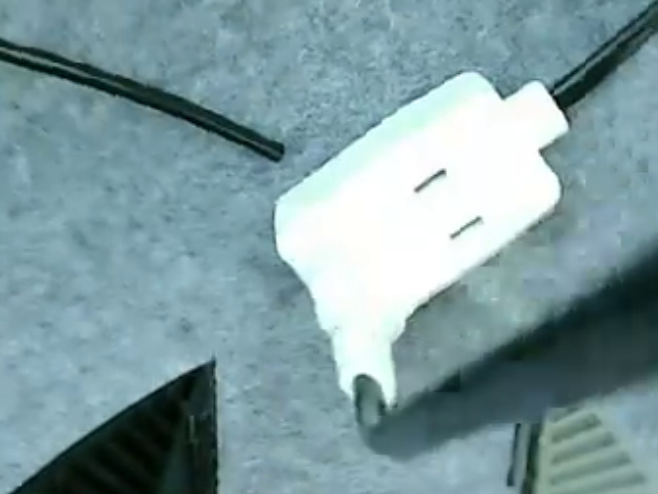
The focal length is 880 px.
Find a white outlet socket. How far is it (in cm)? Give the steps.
Location: (418, 214)
Edges: (336, 155), (475, 267)
Size in the image = sqrt((475 - 336)^2 + (267 - 155)^2) = 179 px
Real size ≈ 3.4 cm
Distance from the camera = focal length * real size / size in the image = 880 * 3.4 / 179 = 16.7 cm
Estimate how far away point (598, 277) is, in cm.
19.3
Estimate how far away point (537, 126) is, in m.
0.161
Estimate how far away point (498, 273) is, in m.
0.192
